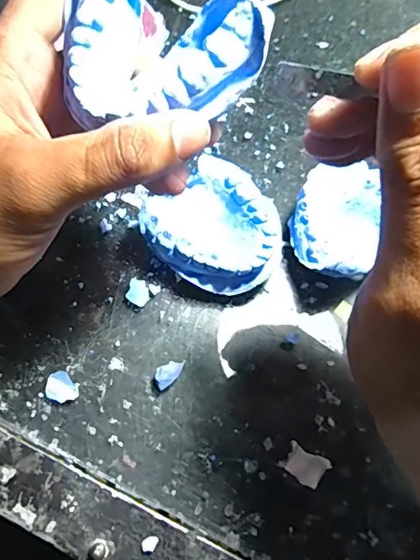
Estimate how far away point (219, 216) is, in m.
0.25
